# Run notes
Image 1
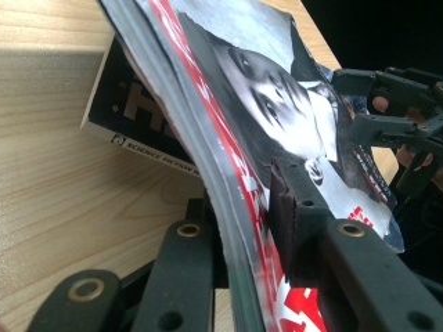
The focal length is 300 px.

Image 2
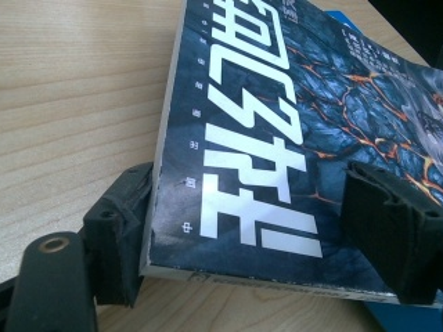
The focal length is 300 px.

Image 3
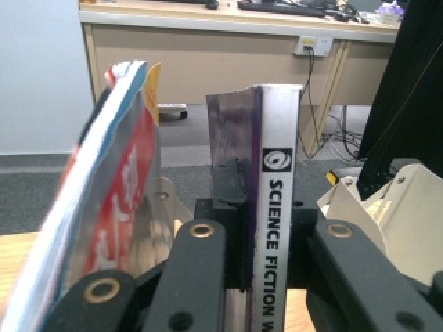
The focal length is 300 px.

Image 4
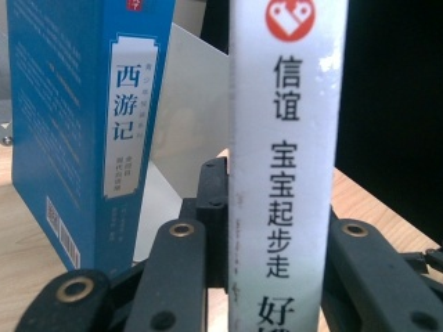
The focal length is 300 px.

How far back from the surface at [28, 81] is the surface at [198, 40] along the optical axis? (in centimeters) ~6.2 centimetres
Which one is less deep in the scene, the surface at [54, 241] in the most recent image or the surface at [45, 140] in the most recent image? The surface at [45, 140] in the most recent image
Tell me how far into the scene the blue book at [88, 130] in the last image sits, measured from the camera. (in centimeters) ~14.0 centimetres
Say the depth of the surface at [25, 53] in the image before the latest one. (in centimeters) ~120.0 centimetres
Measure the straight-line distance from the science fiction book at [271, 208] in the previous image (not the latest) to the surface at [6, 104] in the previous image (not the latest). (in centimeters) ~159.8 centimetres
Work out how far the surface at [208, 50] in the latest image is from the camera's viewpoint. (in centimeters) ~26.1 centimetres
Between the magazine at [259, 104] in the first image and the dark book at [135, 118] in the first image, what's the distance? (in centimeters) ~9.1 centimetres
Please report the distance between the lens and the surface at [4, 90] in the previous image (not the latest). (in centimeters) ~127.3 centimetres
